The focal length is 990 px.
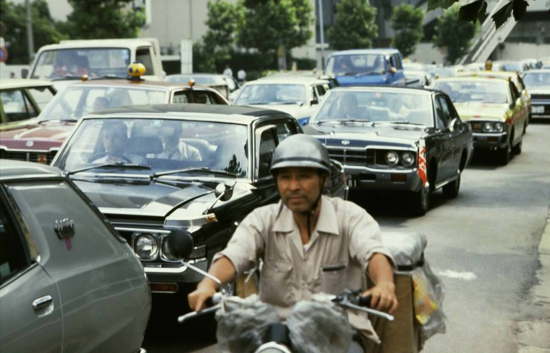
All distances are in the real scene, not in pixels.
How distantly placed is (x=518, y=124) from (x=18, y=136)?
493 inches

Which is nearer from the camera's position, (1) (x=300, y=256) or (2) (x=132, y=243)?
(1) (x=300, y=256)

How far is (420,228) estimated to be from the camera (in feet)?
40.0

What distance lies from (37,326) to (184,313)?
326 centimetres

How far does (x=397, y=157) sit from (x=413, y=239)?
8053 millimetres

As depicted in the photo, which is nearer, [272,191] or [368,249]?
[368,249]

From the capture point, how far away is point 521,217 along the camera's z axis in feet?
43.0

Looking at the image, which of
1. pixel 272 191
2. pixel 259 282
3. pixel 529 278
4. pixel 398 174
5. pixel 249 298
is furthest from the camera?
pixel 398 174

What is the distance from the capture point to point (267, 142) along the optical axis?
27.2 ft

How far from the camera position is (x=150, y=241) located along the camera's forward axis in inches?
259

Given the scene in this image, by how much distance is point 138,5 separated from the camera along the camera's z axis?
1857 inches

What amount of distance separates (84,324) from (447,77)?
17912mm

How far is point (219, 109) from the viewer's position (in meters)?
8.49

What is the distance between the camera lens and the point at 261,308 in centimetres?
331

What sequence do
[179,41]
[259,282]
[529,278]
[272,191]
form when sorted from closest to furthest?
[259,282] → [272,191] → [529,278] → [179,41]

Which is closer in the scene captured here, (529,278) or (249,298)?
(249,298)

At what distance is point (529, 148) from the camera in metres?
23.6

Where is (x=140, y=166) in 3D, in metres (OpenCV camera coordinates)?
(-1.07, -0.08, 7.84)

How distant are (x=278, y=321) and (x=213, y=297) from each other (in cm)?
25

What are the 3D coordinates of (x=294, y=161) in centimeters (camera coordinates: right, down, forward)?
(7, -6, 367)

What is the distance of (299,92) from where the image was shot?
19.7 m

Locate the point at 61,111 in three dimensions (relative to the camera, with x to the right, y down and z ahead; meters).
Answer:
(-2.66, -0.81, 12.30)

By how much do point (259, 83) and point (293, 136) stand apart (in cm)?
1626
